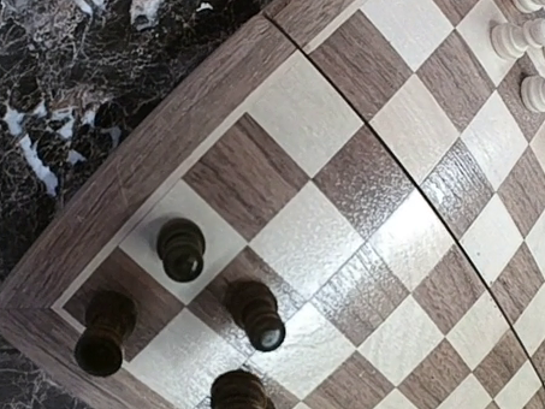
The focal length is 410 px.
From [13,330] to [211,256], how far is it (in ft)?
0.249

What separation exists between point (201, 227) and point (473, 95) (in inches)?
4.61

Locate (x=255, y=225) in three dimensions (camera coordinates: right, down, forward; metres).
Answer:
(-0.006, 0.007, 0.135)

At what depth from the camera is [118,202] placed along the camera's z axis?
4.86 inches

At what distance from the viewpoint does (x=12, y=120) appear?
134 mm

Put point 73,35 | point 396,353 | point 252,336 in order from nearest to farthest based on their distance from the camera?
1. point 252,336
2. point 73,35
3. point 396,353

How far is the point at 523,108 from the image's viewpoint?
0.157 metres

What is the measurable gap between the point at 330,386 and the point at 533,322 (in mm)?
113

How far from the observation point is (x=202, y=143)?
12.7 cm

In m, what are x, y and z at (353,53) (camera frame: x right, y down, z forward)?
(0.028, -0.052, 0.135)

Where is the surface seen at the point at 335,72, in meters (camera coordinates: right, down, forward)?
(0.022, -0.044, 0.134)

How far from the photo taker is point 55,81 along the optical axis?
13.6 cm

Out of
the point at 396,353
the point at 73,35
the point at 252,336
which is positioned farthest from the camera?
the point at 396,353

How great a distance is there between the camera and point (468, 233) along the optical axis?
15.6 centimetres

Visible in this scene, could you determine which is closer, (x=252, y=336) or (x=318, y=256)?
(x=252, y=336)

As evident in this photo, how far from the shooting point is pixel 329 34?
13.2 centimetres

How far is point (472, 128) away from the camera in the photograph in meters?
0.151

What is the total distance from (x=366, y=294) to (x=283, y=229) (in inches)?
1.63

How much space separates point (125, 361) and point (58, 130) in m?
0.089

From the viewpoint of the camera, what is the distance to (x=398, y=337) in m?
0.155

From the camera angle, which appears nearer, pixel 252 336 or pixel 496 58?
pixel 252 336

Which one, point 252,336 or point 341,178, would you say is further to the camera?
point 341,178

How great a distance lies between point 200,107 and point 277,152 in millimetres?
28
